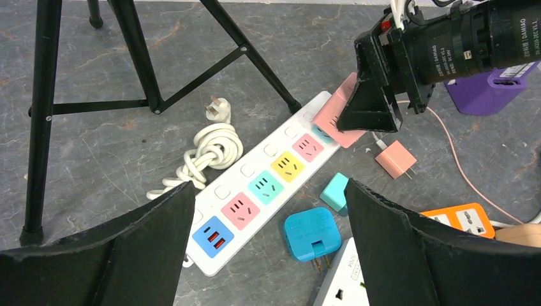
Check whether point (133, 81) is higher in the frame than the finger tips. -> yes
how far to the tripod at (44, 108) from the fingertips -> 20 centimeters
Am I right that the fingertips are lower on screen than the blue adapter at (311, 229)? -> no
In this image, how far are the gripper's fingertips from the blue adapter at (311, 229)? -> 21 centimeters
